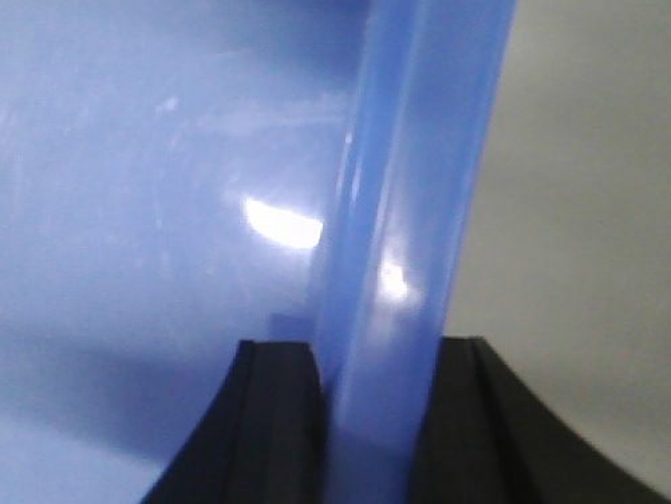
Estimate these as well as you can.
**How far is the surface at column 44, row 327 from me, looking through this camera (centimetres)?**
15.9 cm.

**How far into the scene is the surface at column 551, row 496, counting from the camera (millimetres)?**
67 mm.

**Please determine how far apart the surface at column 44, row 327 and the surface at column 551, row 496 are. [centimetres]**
12.8 cm.

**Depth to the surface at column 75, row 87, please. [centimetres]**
15.2 cm.

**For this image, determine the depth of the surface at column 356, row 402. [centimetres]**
9.1 cm.

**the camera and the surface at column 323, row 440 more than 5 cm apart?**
Yes.

